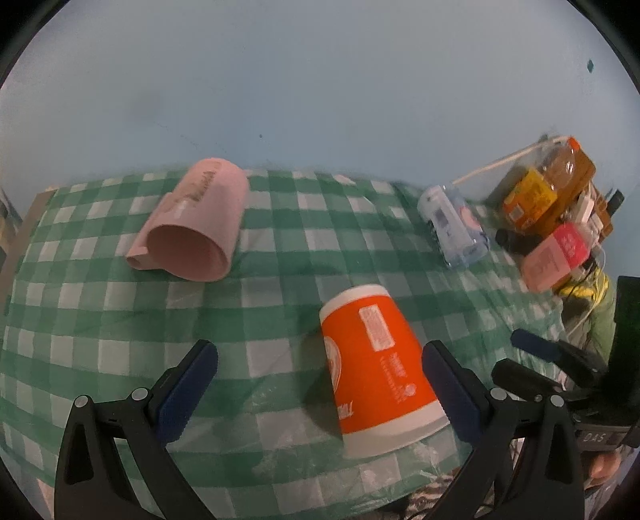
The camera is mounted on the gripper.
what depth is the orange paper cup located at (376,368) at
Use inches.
approximately 5.2 inches
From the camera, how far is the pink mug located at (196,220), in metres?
approximately 0.148 metres
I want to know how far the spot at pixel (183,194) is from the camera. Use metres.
approximately 0.157 metres
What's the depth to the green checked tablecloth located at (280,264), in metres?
approximately 0.227 metres
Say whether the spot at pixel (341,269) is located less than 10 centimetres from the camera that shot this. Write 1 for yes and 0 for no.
0
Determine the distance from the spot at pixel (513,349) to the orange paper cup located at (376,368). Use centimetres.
approximately 26.1 centimetres
